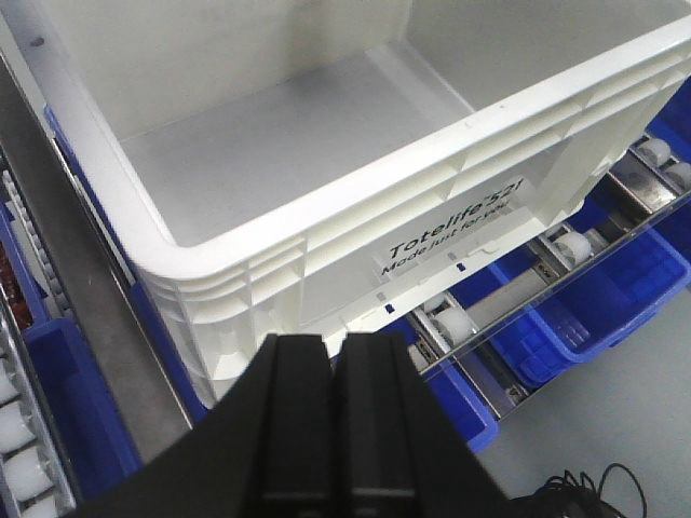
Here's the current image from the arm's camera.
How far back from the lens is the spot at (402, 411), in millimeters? 88 millimeters
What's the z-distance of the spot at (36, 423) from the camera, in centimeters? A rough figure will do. 37 centimeters
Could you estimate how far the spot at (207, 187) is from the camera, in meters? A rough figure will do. 0.47 meters
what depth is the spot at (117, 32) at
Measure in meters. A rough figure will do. 0.40 meters
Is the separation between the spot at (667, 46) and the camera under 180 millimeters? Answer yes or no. no
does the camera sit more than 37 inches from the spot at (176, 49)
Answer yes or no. no
